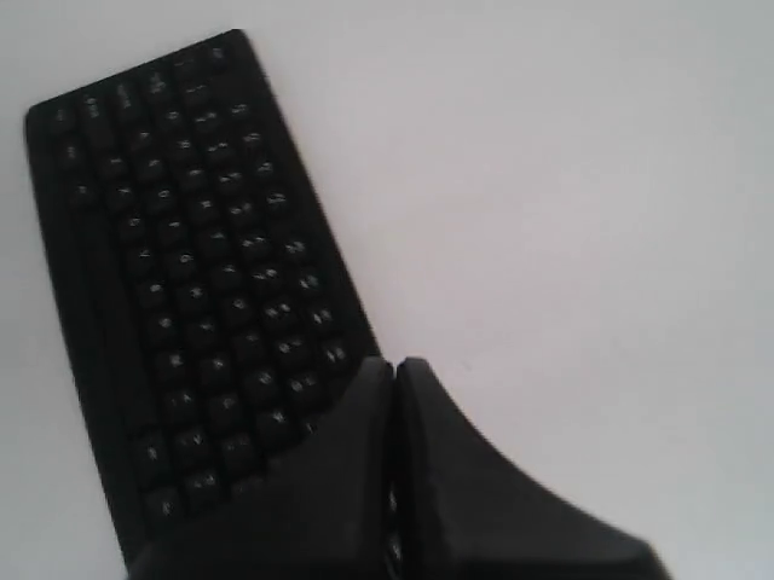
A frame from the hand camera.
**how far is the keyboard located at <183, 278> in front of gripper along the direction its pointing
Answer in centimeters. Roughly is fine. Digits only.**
18

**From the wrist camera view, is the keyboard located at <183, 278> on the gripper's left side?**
Yes

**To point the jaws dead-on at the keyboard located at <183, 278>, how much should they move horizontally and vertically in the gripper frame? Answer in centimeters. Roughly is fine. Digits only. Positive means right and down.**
-10, 4

